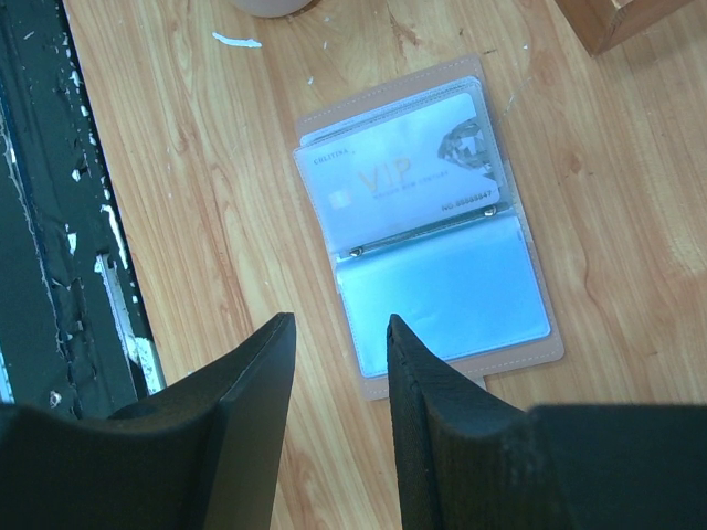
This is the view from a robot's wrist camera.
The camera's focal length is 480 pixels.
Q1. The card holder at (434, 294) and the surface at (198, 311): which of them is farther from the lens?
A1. The surface at (198, 311)

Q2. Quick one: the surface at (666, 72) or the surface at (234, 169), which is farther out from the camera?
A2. The surface at (234, 169)

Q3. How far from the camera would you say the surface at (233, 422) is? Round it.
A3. 8 centimetres

